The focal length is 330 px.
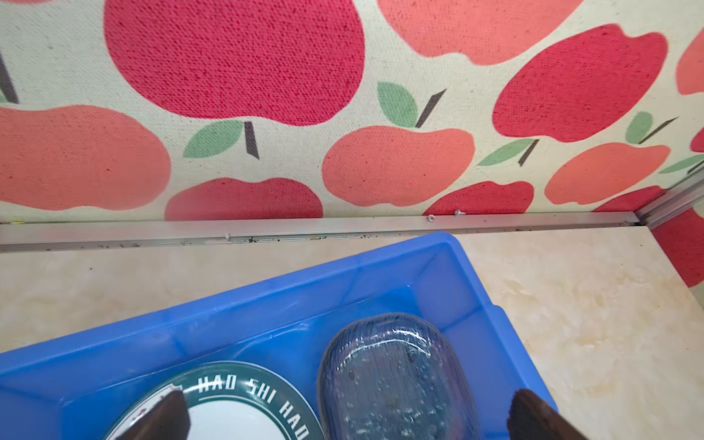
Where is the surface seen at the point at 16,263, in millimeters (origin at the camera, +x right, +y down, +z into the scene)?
(-311, 38, 306)

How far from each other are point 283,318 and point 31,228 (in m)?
0.277

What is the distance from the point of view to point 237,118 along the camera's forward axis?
29.7 centimetres

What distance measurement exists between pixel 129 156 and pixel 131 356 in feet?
0.553

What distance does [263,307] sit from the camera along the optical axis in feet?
0.878

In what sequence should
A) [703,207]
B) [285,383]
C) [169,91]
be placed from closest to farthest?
[169,91]
[285,383]
[703,207]

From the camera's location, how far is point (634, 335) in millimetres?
450

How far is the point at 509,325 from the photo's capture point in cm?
29.2

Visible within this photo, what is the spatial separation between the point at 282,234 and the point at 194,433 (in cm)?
20.7

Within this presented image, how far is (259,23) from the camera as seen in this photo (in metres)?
0.238

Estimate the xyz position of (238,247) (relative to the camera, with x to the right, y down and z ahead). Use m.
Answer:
(-0.127, 0.029, 0.370)

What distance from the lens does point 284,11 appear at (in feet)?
0.770

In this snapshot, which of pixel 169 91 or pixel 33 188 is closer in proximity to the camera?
pixel 169 91

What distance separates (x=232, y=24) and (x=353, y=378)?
29.4 cm

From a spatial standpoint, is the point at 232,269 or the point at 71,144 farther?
the point at 232,269

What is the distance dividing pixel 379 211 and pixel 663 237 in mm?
556

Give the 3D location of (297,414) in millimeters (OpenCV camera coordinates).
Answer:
(-47, 155, 285)

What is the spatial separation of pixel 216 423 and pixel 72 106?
0.263m

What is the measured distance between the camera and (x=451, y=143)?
382mm

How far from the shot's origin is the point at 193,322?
23.6 centimetres

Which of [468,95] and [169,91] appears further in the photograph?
[468,95]

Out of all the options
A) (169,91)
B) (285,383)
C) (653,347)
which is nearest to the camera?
(169,91)

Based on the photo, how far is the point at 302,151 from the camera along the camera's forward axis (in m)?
0.345
